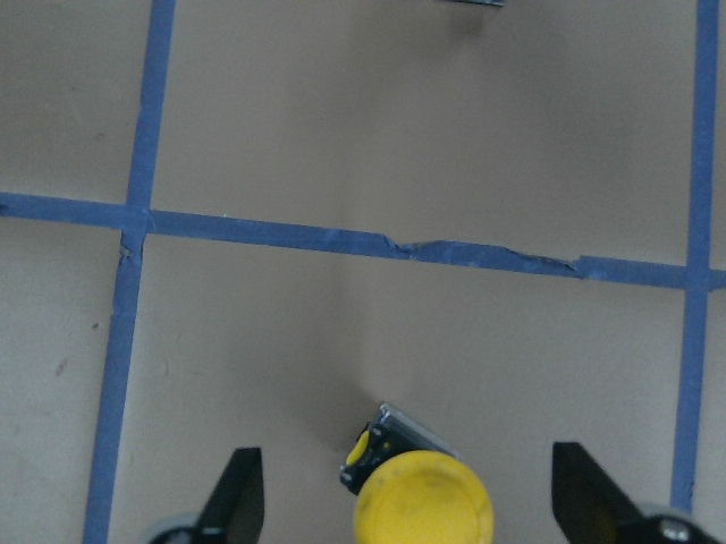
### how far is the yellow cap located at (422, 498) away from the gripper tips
2.1cm.

